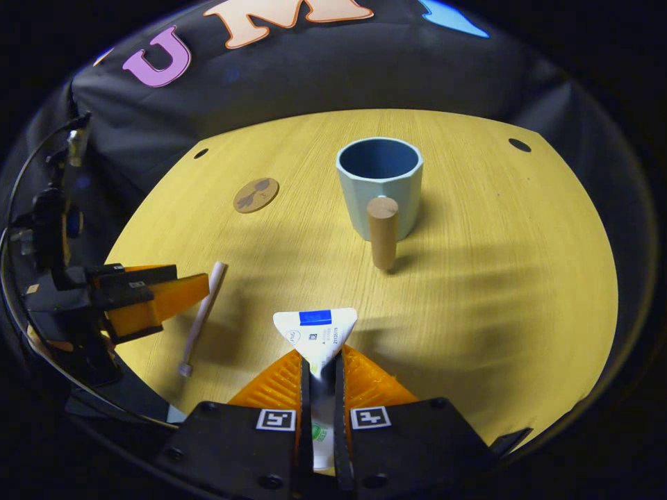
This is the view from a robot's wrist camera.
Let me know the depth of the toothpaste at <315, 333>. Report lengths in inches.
4.8
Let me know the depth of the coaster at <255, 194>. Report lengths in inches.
14.5
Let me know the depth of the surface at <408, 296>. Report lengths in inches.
9.0
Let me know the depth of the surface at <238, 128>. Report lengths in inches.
22.1
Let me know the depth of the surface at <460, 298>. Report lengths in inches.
8.4
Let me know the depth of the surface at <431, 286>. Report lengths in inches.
9.0
